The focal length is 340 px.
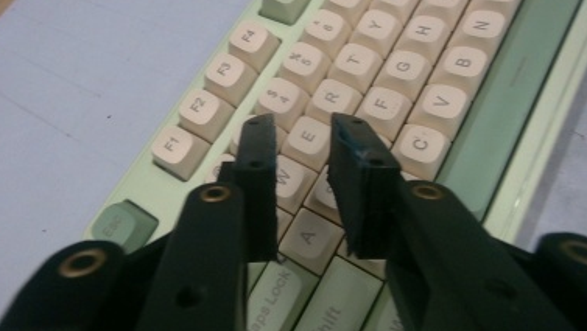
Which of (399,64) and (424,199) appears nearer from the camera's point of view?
(424,199)

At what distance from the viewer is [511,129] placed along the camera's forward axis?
116 mm

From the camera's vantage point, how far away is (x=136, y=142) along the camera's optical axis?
186 millimetres

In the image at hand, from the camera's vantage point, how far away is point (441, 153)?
0.384 ft

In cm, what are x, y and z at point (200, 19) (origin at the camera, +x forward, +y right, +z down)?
(21.3, -6.0, -9.3)

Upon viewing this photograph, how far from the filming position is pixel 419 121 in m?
0.12

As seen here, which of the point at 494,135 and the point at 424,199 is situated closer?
the point at 424,199

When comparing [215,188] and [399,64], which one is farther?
[399,64]

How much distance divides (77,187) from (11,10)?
19.4 centimetres

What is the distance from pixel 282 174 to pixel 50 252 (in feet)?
0.45

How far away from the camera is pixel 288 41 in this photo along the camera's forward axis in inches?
5.95

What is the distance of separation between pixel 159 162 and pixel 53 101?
0.13 meters

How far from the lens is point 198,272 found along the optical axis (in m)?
0.06

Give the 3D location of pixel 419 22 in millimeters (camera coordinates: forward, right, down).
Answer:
(138, 51, -58)

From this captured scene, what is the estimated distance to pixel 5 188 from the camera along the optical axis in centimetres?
19.5

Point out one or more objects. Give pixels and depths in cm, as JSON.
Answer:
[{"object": "keyboard", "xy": [413, 64], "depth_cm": 13.1}]

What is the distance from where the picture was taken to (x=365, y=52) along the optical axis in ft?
0.45

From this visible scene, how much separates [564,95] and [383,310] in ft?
0.33
